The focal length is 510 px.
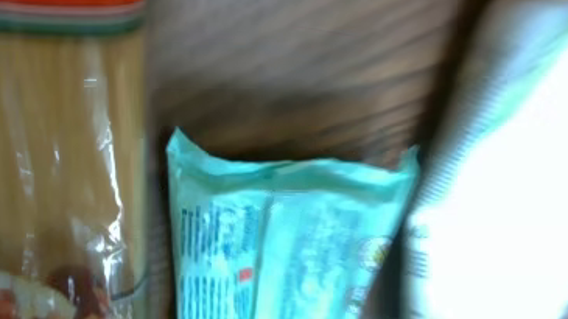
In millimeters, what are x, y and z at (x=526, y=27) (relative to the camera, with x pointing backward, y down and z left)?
(-159, -39, -73)

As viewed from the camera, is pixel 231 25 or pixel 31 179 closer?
pixel 31 179

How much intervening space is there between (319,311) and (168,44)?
10.5cm

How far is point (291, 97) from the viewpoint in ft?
0.587

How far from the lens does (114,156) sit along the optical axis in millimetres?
136

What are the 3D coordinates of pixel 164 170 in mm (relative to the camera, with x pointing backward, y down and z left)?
(-179, 4, 43)

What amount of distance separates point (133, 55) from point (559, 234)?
14.8cm

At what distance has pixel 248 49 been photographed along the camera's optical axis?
0.553ft

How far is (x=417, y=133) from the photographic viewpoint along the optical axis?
19.7 centimetres

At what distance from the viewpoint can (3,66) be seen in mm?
118

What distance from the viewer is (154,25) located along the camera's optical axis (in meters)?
0.159

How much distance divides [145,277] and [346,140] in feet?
0.287

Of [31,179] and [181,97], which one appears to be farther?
[181,97]

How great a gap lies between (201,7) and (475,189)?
105 millimetres

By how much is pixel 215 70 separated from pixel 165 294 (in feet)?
0.302

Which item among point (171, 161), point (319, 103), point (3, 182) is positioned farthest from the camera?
point (319, 103)

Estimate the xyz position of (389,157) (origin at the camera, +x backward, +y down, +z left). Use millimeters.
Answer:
(-199, 0, -41)

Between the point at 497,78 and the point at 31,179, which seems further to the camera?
the point at 497,78

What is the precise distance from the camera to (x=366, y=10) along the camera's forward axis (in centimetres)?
17.3

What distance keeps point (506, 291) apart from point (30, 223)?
0.517ft

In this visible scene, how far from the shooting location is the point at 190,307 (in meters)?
0.178

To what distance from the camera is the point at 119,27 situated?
124 mm

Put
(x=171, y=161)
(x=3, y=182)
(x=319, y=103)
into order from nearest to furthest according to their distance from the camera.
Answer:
(x=3, y=182) < (x=171, y=161) < (x=319, y=103)
